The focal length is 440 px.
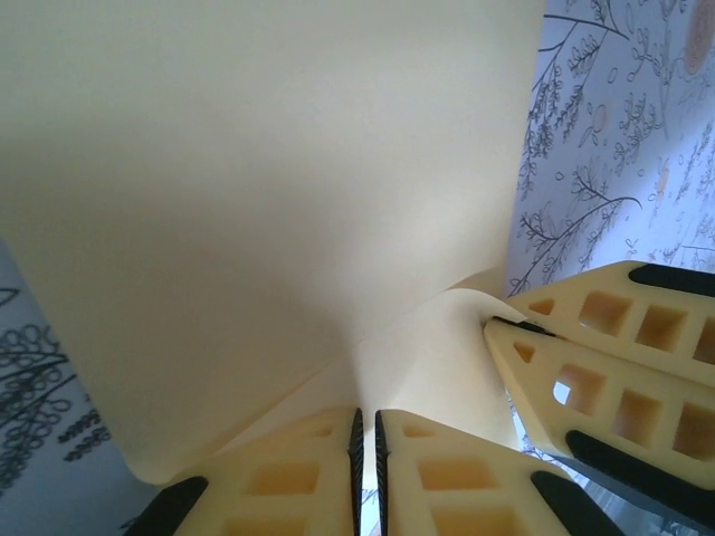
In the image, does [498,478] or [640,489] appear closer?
[498,478]

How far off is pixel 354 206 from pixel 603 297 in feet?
0.236

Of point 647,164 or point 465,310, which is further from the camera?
point 647,164

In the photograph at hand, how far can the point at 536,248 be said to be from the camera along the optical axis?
5.41 inches

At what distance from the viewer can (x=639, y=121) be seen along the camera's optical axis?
0.166 m

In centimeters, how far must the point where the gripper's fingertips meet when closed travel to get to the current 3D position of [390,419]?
1.3

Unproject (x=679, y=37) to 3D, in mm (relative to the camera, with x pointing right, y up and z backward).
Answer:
(126, 91, -170)

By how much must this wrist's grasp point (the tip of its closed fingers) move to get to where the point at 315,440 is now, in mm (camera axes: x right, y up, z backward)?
(-10, 5, 19)

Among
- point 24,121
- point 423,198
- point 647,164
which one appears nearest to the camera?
point 24,121

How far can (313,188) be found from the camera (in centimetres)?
7.4

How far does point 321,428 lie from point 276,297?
2.6 cm

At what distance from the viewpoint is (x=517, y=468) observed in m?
0.064

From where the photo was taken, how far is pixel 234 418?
0.076 metres

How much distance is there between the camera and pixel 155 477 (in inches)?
2.72

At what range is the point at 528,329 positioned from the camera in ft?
0.370

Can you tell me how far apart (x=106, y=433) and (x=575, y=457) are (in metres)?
0.090

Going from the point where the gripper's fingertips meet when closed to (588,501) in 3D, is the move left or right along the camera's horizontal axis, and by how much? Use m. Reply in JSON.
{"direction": "right", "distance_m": 0.028}

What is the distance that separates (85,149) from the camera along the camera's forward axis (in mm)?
51

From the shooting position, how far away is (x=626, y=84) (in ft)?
0.488

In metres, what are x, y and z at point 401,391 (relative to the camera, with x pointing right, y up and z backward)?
(0.010, -0.030, -0.106)

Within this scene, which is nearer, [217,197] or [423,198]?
[217,197]

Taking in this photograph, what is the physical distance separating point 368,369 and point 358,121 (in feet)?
0.170

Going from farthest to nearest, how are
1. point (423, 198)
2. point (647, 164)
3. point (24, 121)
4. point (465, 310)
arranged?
point (647, 164) > point (465, 310) > point (423, 198) > point (24, 121)

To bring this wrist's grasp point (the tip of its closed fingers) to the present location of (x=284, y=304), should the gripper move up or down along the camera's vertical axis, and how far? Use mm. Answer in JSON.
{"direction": "up", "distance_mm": 28}

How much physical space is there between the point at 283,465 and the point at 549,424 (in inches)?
2.47

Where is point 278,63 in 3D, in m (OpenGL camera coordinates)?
(-0.012, 0.030, -0.064)

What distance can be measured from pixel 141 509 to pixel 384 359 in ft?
0.176
